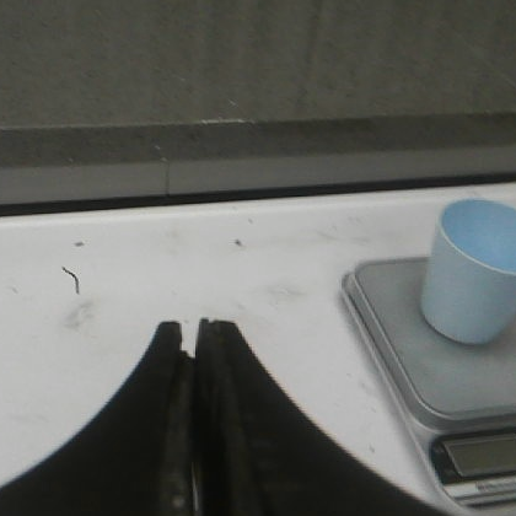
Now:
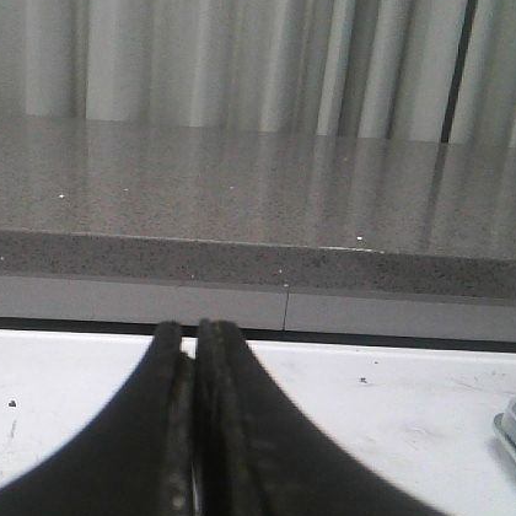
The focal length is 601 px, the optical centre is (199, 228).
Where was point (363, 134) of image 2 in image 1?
out of view
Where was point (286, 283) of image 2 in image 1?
[164, 157]
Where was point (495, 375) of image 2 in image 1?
[350, 220]
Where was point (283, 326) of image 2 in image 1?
[166, 191]
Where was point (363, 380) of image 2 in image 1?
[237, 242]
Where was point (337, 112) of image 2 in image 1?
out of view
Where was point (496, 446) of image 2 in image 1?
[342, 296]
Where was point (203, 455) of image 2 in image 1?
on the gripper
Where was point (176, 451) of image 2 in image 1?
on the gripper
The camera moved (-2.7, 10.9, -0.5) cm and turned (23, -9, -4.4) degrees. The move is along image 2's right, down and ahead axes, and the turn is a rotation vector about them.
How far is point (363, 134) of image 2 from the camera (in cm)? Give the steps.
Same point in image 1: out of view, so can't triangulate
Depth ~ 114.5 cm
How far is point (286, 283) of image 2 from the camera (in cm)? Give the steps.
Same point in image 1: (164, 157)
Lens distortion: small
Without the rotation = (164, 157) rotated by (-23, 9, 4.4) degrees = (256, 405)
Parallax in y = 405 - 283 = 122 px
Pixels from centre = 405 - 228 = 177 px
Depth = (focal length * move down - pixels from centre * move ahead) / parallax = (601 * 10.9 - 177 * (-0.5)) / 122 = (6550.9 - (-88.5)) / 122 = 6639.4 / 122 = 54.4 cm
